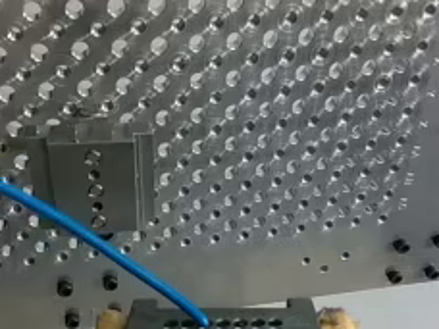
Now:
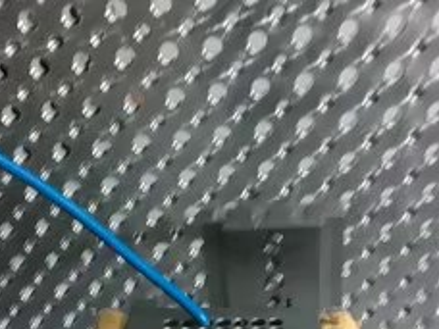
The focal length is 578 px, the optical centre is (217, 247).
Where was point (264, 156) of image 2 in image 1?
[83, 75]
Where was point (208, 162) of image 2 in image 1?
[27, 79]
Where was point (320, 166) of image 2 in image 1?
[136, 86]
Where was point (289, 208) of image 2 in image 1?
[110, 125]
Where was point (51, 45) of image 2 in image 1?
out of view
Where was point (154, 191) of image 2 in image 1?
out of view
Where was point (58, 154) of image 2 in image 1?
out of view
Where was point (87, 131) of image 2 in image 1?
out of view
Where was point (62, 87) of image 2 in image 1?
out of view
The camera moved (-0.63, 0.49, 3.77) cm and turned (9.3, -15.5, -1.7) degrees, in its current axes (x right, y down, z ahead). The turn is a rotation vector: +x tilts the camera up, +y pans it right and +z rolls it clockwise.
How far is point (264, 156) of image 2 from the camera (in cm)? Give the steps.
Same point in image 1: (83, 75)
Lens distortion: small
Corrected for the turn = (83, 75) rotated by (-9.3, 15.5, 1.7) degrees = (247, 175)
Parallax in y = 175 - 156 = 19 px
Pixels from centre = 175 - 247 = -72 px
Depth = (focal length * move down - pixels from centre * move ahead) / parallax = (578 * 0.49 - (-72) * 3.77) / 19 = (283.22 - (-271.44)) / 19 = 554.66 / 19 = 29.2 cm
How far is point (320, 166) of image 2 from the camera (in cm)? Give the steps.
Same point in image 1: (136, 86)
Lens distortion: small
Corrected for the turn = (136, 86) rotated by (-9.3, 15.5, 1.7) degrees = (297, 184)
Parallax in x = 297 - 320 = -23 px
Pixels from centre = 297 - 217 = 80 px
Depth = (focal length * move right - pixels from centre * move ahead) / parallax = (578 * (-0.63) - 80 * 3.77) / (-23) = (-364.14 - 301.6) / (-23) = -665.74 / (-23) = 28.9 cm
